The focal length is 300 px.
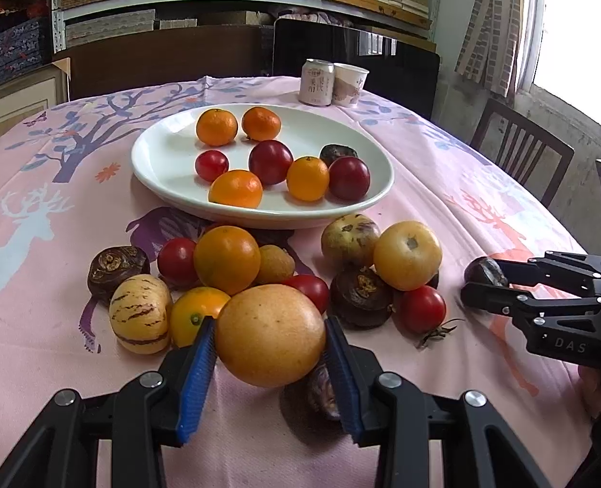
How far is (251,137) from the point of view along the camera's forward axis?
12.79 inches

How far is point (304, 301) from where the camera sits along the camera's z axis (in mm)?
112

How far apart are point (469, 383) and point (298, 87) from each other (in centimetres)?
66.1

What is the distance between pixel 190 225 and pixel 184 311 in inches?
4.16

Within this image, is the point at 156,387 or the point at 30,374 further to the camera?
the point at 30,374

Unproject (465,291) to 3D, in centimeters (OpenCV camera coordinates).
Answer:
(12.0, 3.3, 18.9)

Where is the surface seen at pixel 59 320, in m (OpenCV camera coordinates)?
(-0.147, 0.047, 0.133)

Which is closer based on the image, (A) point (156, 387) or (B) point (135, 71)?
(A) point (156, 387)

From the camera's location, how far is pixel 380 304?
167 millimetres

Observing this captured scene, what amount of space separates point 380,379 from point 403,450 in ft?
0.085

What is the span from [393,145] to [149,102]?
441 millimetres

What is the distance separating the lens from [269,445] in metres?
0.113

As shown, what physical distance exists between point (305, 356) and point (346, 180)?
0.176 m

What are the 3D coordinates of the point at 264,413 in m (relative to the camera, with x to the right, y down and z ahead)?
(-0.015, 0.081, 0.124)

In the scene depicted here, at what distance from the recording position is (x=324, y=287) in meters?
0.165

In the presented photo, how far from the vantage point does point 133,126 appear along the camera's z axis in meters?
0.359

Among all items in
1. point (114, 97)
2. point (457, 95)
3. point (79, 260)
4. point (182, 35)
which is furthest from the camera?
point (457, 95)

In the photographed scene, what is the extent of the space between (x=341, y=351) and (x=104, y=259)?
0.491 ft

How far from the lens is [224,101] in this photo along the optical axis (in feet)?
1.582

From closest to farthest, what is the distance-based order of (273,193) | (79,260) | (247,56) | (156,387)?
(156,387) < (79,260) < (273,193) < (247,56)

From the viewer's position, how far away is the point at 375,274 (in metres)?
0.181

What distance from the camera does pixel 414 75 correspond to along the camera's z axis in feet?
4.350

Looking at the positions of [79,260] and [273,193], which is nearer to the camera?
[79,260]
